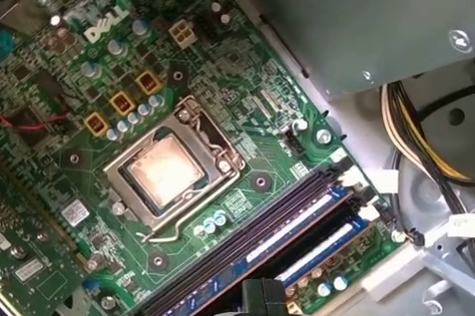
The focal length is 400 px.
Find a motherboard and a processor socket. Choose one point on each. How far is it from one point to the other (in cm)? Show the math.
Motherboard: at (117, 166), depth ≈ 21.9 cm
Processor socket: at (184, 161), depth ≈ 21.7 cm
Difference in the image plane ≈ 3.7 cm
Depth difference = 21.9 - 21.7 = 0.2 cm
Total distance = sqrt(difference in the image plane^2 + depth difference^2) = sqrt(3.7^2 + 0.2^2) = 3.7 cm
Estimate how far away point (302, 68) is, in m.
0.224
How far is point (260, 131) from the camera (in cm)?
22.1
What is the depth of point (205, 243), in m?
0.228
